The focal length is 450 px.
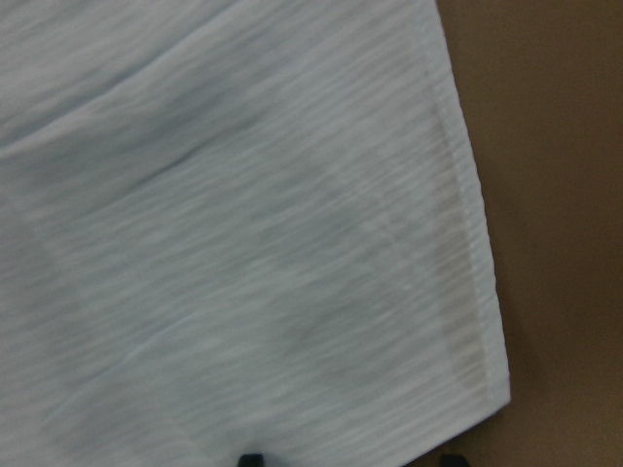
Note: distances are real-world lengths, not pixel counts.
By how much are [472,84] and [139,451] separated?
15.9 cm

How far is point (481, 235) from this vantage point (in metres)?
0.143

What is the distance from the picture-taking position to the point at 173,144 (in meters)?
0.145

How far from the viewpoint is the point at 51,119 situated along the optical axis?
0.473ft

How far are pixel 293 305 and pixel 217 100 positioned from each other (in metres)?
0.070

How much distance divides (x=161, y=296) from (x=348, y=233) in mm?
64

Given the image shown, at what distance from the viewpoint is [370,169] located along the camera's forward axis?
0.145 metres

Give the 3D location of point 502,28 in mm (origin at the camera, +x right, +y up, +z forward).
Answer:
(61, 65, 144)

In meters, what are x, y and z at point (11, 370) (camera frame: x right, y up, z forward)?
(-0.097, -0.044, 0.144)

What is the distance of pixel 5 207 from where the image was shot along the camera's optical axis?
0.471 ft

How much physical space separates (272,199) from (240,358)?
0.052 m

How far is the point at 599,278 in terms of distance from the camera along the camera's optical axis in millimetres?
142

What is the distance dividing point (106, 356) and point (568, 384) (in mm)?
147

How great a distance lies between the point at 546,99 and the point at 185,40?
0.117m

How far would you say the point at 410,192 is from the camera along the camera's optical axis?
5.68 inches

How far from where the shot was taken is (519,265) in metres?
0.143

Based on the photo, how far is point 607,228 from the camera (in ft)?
0.467

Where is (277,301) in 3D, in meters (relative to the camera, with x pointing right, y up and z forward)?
(-0.011, -0.022, 0.144)
